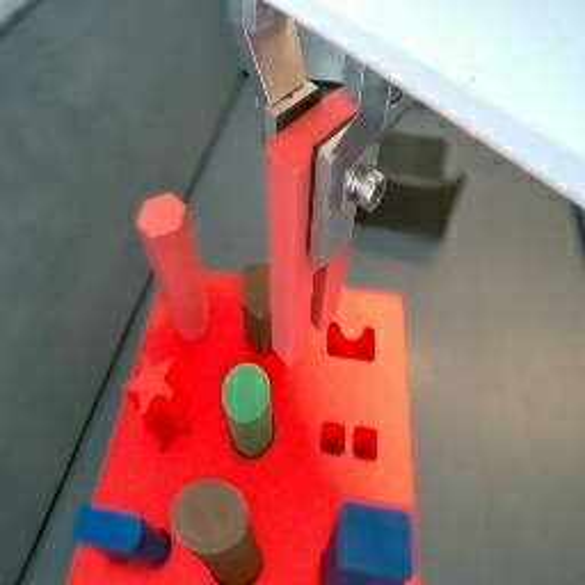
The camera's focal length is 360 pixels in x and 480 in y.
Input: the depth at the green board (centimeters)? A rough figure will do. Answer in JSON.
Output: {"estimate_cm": null}
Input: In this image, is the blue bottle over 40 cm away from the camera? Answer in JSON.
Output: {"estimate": null}
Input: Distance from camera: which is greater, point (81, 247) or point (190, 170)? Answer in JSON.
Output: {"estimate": "point (190, 170)"}
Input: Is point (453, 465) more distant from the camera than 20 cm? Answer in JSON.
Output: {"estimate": true}
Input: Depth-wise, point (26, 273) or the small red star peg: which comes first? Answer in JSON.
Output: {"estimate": "small red star peg"}
